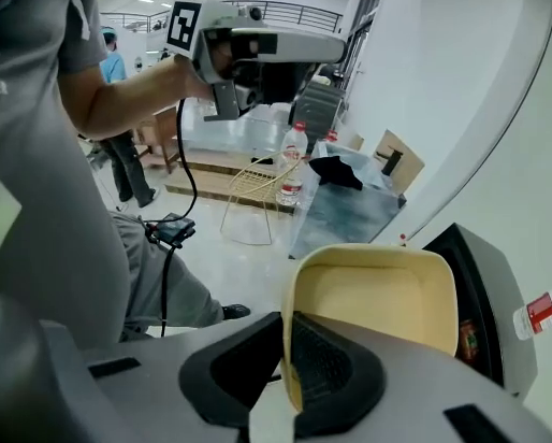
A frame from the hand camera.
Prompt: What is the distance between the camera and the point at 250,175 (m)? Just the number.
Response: 1.71

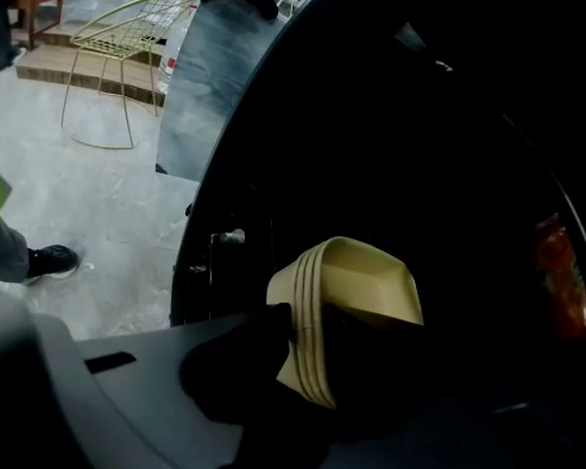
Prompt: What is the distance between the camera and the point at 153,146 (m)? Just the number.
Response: 0.77

